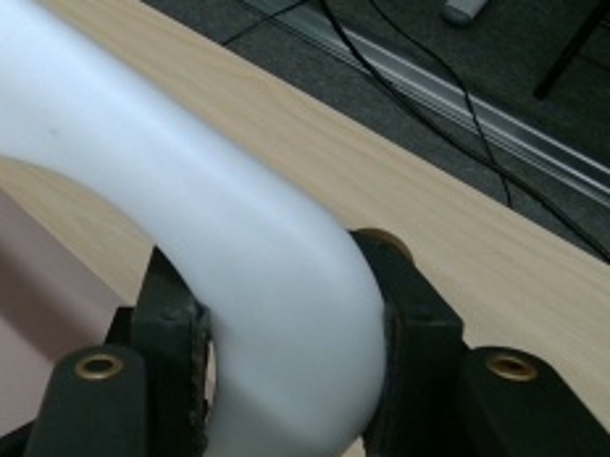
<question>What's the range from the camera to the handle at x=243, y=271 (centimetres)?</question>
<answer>8 cm</answer>
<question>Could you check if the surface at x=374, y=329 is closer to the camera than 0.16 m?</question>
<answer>yes</answer>
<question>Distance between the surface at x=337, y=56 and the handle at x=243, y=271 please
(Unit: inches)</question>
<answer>49 in</answer>
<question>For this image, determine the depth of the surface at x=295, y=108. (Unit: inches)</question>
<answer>16 in</answer>
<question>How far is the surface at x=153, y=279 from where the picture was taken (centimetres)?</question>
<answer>8 cm</answer>
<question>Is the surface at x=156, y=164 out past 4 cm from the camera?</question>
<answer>yes</answer>
